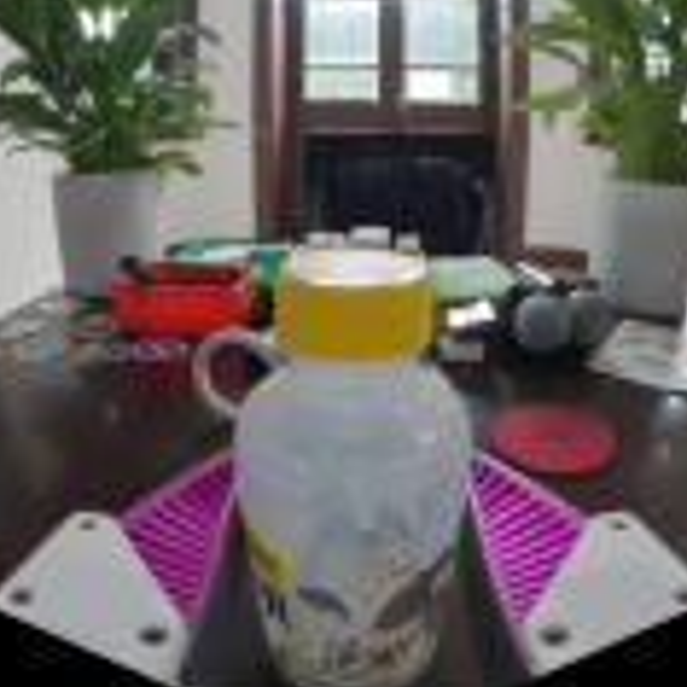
Where in the image can you see the dark chair? Write "n/a" for anything that's not in the picture. x=398, y=189
Any red container in view? (Y/N) Y
Range to the yellow cap (inches)? Just the number. Write "n/a" for anything that's not in the picture. 3.8
Tell me the distance from the viewpoint to the point at x=678, y=84. In inches, please. Just the number. 17.7
